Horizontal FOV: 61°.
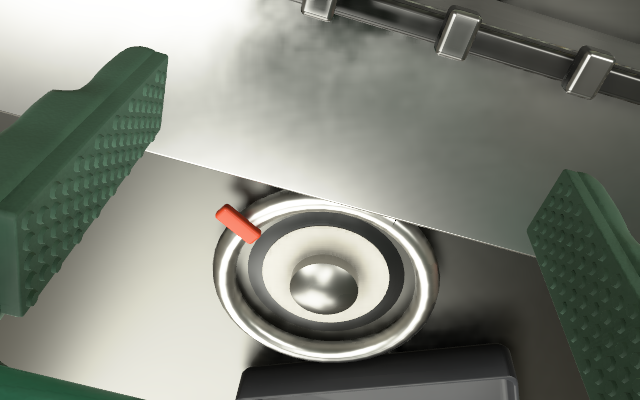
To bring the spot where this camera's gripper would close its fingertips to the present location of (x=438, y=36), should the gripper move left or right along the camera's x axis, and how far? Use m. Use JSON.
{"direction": "right", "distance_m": 0.029}

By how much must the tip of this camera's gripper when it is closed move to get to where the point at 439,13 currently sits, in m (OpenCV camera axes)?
(0.030, -0.049, 0.039)

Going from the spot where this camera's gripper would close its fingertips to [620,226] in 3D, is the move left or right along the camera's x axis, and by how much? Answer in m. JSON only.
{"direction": "right", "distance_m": 0.058}

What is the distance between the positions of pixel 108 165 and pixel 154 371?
1.042 feet

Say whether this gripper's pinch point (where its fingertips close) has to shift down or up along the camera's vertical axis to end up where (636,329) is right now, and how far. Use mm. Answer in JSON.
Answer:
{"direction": "down", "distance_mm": 37}

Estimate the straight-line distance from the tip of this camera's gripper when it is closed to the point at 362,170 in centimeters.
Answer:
8.2

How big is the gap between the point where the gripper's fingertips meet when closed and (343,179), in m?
0.086

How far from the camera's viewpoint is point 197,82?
0.212m

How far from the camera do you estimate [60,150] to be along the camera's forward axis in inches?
3.65

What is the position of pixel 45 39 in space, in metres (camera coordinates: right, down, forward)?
(-0.104, -0.061, 0.207)

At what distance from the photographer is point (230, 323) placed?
0.358 metres

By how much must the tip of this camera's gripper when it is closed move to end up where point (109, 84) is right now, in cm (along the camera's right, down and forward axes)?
(-5.5, -1.1, -3.1)

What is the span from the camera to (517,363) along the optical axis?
13.99 inches

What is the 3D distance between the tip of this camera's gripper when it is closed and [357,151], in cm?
7.8

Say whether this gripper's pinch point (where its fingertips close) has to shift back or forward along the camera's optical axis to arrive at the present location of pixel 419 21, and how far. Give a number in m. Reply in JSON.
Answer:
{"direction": "forward", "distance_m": 0.039}

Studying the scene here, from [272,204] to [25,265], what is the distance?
205mm

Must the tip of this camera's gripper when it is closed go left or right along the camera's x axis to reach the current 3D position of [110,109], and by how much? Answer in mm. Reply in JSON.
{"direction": "left", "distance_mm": 52}

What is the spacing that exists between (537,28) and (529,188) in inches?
2.48

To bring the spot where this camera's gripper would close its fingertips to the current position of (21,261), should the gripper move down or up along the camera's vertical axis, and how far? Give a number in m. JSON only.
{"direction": "down", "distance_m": 0.023}

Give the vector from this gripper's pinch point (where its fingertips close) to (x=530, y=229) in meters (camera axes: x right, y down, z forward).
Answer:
(0.048, 0.022, 0.007)
